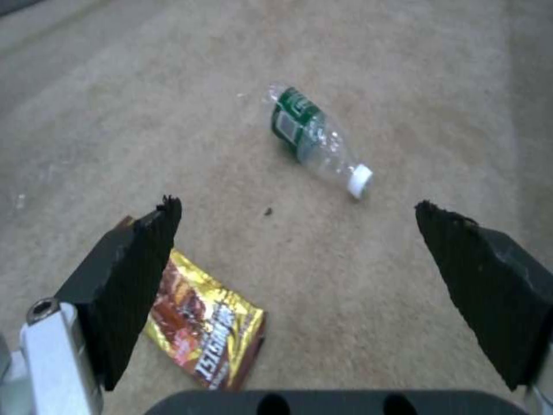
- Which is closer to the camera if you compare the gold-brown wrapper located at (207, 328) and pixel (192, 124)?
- the gold-brown wrapper located at (207, 328)
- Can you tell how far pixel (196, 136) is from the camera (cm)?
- 44.9 cm
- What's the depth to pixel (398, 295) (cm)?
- 30.4 cm
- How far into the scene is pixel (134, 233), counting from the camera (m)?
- 0.089 m
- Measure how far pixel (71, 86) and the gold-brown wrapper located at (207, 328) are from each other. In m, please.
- 0.490 m
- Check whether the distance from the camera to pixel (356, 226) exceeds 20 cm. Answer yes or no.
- yes
